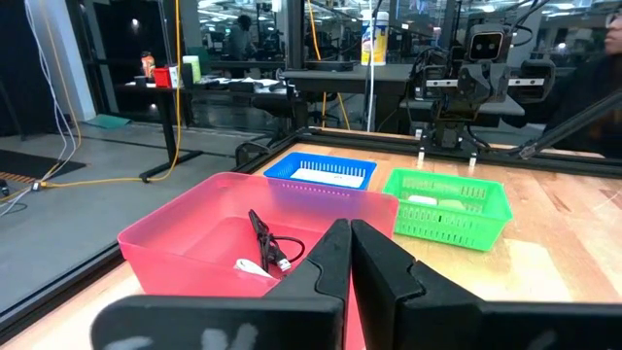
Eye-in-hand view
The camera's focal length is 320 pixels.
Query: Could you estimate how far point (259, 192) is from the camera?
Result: about 44 centimetres
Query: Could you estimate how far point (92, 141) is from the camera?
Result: about 381 centimetres
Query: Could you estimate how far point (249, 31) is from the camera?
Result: about 341 centimetres
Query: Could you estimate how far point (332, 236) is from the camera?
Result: about 9 centimetres
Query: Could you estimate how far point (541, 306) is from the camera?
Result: about 3 centimetres
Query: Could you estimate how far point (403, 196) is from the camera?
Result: about 50 centimetres
